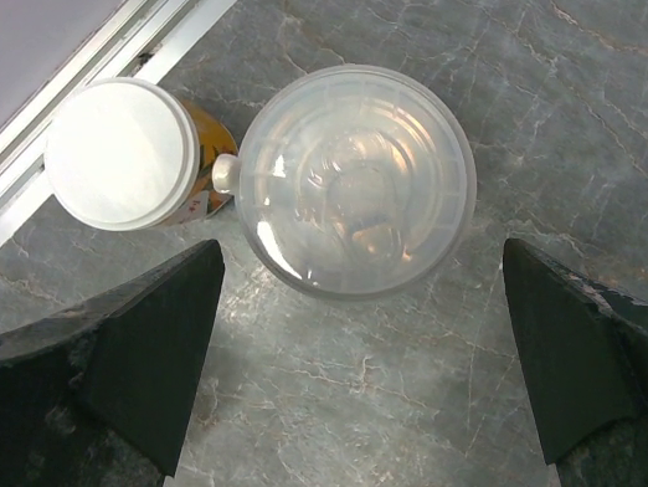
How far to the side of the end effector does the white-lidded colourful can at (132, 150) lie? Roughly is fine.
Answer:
10 cm to the left
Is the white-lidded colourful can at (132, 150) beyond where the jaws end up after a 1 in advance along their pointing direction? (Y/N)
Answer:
Y
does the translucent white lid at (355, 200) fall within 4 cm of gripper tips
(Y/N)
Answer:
Y
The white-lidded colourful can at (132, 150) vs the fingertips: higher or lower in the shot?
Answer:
higher
